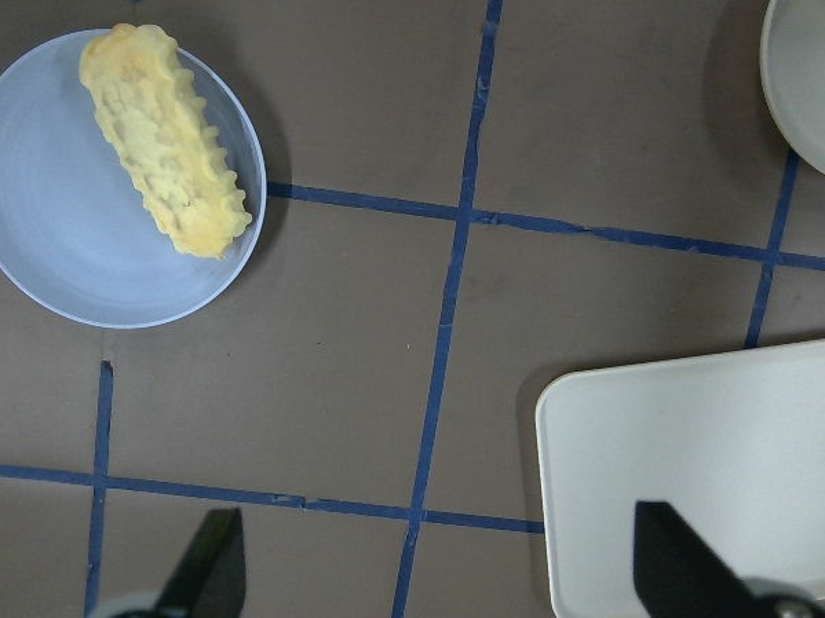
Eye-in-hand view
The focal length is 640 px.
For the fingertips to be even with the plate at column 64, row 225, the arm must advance twelve inches.
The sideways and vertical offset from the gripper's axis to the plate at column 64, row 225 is ten inches left and three inches up.
